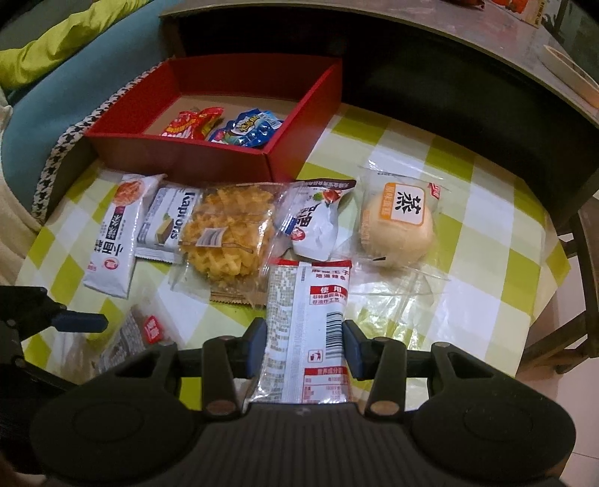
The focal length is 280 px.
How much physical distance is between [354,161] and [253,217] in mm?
135

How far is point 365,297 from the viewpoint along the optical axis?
0.694 ft

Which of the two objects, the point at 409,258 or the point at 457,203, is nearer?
the point at 409,258

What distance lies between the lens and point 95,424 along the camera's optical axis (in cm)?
3.9

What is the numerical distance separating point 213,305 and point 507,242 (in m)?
0.279

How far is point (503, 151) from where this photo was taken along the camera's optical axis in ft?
0.791

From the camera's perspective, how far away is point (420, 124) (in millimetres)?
286

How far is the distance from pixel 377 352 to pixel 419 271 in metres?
0.139

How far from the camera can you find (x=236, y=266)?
0.201 metres

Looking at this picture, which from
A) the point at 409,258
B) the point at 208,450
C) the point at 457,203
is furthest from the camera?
the point at 457,203

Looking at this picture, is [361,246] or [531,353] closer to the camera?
[361,246]

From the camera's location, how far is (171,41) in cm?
31.4

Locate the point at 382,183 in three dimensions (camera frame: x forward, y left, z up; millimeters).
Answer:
(205, -62, 59)

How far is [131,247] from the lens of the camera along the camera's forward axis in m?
0.245

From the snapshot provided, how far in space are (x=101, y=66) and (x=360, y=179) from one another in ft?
1.308

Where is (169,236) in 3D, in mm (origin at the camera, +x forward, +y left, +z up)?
(238, 124, 22)

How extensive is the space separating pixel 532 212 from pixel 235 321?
327 mm

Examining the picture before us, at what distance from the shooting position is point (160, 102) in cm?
35.4

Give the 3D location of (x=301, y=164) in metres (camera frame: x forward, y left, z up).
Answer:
(0.269, 0.000, 0.096)

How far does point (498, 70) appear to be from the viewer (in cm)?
16.2

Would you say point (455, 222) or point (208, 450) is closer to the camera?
point (208, 450)

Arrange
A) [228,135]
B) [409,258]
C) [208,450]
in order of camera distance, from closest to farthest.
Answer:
[208,450], [409,258], [228,135]

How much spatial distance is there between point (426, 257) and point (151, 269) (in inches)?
10.01
